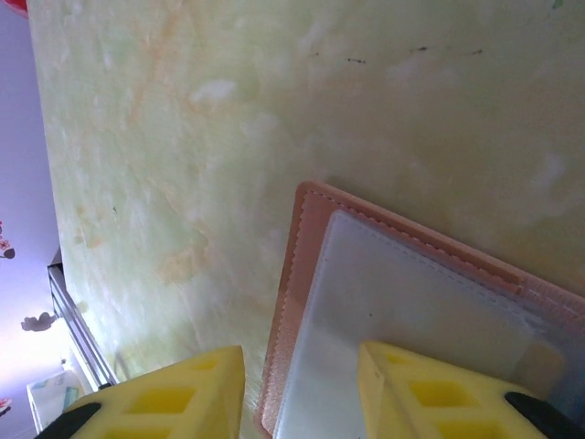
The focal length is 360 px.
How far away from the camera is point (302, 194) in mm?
108

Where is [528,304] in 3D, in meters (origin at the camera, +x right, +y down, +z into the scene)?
(0.046, 0.016, 0.069)

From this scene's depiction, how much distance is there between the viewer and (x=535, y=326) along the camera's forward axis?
6.8 centimetres

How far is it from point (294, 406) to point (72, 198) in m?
0.289

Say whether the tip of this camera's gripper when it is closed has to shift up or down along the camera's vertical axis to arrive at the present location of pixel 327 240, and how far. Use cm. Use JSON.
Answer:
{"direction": "up", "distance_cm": 3.1}

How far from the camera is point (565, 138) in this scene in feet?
0.201

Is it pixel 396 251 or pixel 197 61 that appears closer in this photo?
pixel 396 251

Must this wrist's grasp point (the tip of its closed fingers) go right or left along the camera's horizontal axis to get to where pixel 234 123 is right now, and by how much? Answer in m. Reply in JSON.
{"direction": "left", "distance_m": 0.023}

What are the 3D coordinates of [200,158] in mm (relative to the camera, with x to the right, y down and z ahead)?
(-39, -26, 148)

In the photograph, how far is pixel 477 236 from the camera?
0.075 metres

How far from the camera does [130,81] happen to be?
0.185m

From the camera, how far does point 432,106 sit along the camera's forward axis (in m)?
0.076

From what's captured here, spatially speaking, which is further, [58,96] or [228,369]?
[58,96]

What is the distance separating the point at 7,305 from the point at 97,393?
523 mm

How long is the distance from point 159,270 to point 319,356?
0.407 ft

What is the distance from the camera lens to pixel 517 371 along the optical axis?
72mm

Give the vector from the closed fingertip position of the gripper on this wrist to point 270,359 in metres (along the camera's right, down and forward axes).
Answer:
(-0.011, 0.017, 0.043)

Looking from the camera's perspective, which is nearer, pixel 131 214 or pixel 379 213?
pixel 379 213

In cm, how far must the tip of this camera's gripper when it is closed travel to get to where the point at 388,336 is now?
2.4

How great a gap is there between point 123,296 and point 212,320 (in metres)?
0.130

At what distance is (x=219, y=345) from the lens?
0.548ft

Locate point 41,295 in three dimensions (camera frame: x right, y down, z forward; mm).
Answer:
(-350, 104, 485)

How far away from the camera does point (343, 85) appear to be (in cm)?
9.2

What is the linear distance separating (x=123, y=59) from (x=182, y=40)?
64 millimetres

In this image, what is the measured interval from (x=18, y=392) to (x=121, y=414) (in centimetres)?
63.4

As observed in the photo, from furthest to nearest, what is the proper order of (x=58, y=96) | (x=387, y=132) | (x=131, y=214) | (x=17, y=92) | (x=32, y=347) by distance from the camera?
(x=32, y=347)
(x=17, y=92)
(x=58, y=96)
(x=131, y=214)
(x=387, y=132)

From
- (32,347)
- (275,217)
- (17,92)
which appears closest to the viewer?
(275,217)
